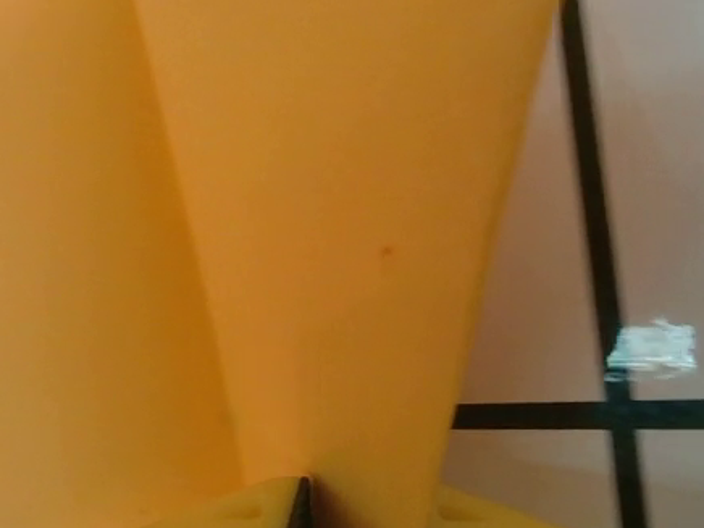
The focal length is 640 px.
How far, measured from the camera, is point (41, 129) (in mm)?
135

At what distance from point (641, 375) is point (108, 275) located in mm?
101

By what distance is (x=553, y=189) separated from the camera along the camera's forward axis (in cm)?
9.6

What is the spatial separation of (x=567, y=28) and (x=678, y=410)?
0.188 feet

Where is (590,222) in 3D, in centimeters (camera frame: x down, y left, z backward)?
(-0.6, -3.4, -9.3)

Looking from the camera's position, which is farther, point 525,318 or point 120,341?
point 120,341

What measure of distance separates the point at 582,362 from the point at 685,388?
1.4cm

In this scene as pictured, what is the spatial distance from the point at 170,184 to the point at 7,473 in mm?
68

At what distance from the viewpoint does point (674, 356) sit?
86 mm

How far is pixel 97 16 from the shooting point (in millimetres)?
136

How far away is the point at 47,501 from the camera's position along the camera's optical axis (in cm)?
12.6

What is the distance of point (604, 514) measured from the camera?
0.090 m

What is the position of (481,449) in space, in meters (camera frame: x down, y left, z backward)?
(0.029, -0.020, -0.100)

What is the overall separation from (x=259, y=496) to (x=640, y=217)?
2.53 inches

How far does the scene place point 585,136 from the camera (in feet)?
0.308

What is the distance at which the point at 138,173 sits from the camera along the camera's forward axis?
0.134 metres

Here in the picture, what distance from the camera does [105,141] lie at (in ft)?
0.442

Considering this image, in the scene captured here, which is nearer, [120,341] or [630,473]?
[630,473]

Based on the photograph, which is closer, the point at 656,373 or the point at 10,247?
the point at 656,373

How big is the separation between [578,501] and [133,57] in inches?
4.70

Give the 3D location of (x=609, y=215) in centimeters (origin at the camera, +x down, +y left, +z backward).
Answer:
(-0.7, -3.7, -9.2)
